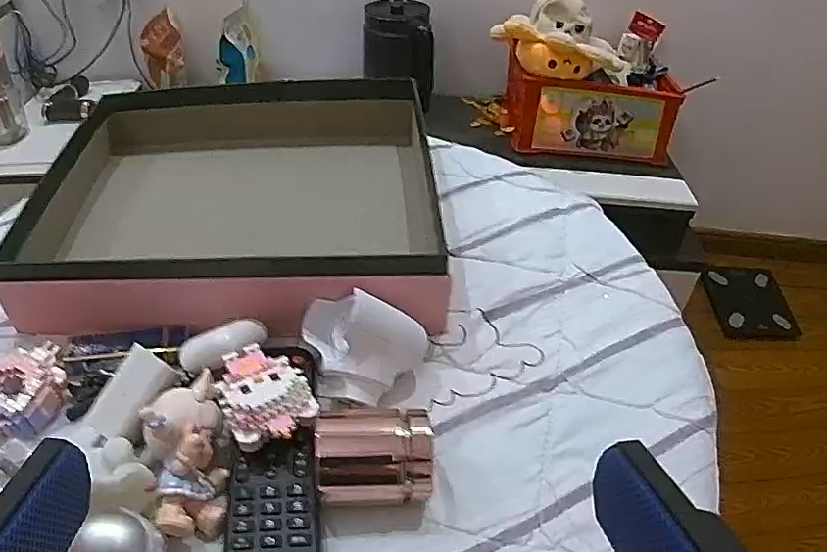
Before the grasp: does the rose-gold jar near column 373, row 455 fit within a 100 mm grip aperture? Yes or no? yes
Can you tell me whether the shallow pink box near column 199, row 203 or the black remote near column 275, row 513 is closer to the camera? the black remote
Looking at this photo, what's the depth of the rose-gold jar near column 373, row 455? about 256 mm
